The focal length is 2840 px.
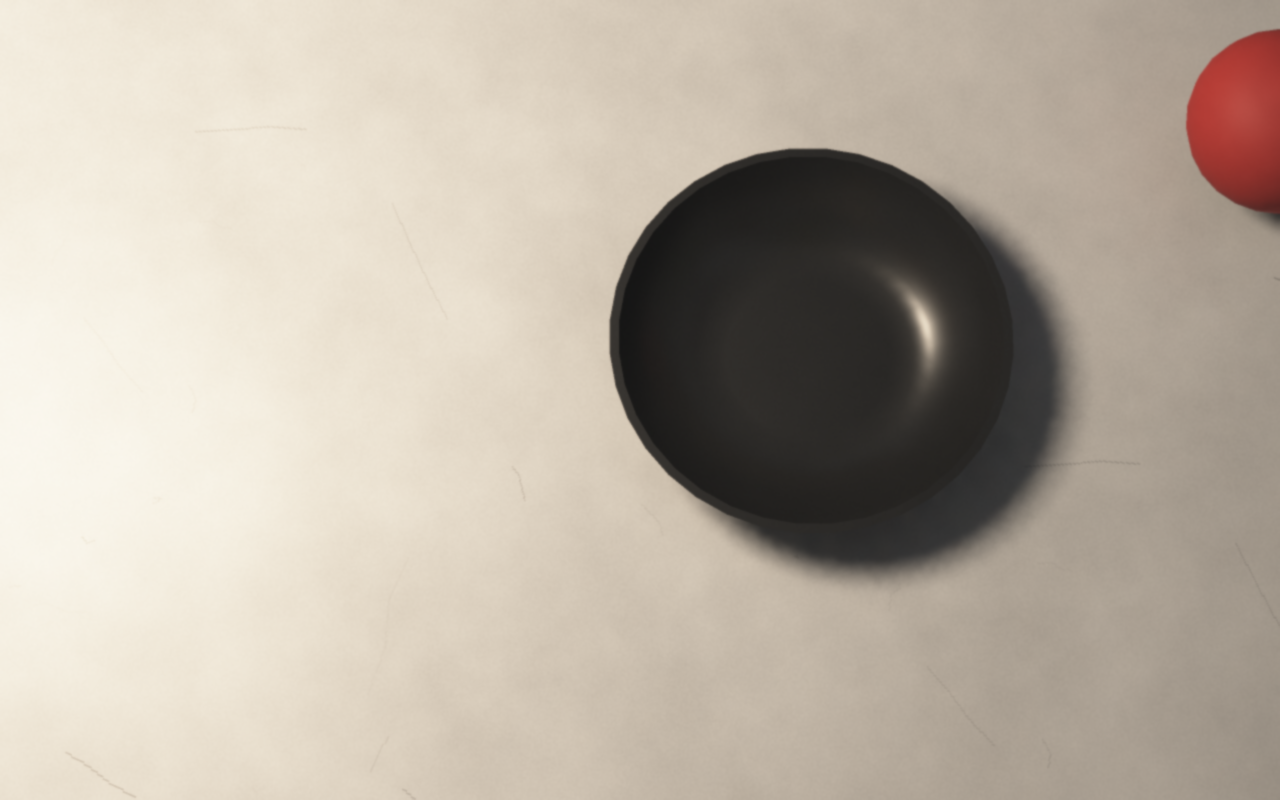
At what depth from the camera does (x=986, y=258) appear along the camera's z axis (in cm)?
91.5

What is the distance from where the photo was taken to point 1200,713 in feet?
2.952

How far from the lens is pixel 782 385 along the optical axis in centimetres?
92.6

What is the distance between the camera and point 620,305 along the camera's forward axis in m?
0.911

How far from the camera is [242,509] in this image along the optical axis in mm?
919

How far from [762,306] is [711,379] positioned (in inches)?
1.19

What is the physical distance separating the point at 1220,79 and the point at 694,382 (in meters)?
0.195

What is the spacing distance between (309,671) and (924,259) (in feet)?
0.788

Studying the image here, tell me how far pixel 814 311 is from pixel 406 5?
6.95 inches

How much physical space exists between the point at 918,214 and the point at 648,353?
10.0 cm

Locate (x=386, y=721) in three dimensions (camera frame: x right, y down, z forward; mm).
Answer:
(-80, 102, 899)

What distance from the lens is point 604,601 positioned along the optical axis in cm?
91.0

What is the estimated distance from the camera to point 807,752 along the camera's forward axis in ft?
2.940

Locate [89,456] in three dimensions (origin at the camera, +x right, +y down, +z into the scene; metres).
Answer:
(-0.179, 0.018, 0.924)

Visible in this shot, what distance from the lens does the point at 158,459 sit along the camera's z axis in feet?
3.029

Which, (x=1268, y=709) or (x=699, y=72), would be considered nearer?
(x=1268, y=709)

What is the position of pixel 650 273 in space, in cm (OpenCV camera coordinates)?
(0.3, -4.1, 92.2)

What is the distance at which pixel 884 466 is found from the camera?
0.914 meters

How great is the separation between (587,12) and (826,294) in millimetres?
130
